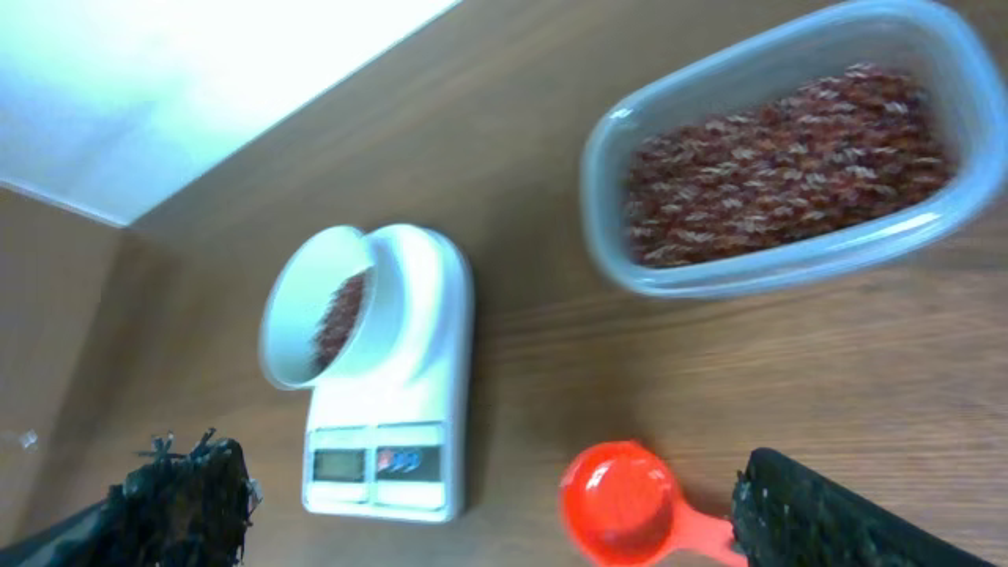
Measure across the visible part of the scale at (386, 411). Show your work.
True size ≈ 14.9 cm
Edge pixels: (264, 365), (466, 376)
Size in pixels = sqrt((466 - 264)^2 + (376 - 365)^2) = 202 px
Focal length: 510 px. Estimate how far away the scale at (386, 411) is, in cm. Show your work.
Distance from the camera = focal length * true size / size in pixels = 510 * 14.9 / 202 = 37.6 cm
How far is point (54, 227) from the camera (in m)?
0.922
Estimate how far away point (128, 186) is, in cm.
88.3
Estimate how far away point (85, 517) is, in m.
0.063
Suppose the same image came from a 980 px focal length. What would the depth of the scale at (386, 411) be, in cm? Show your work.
Distance from the camera = focal length * true size / size in pixels = 980 * 14.9 / 202 = 72.3 cm
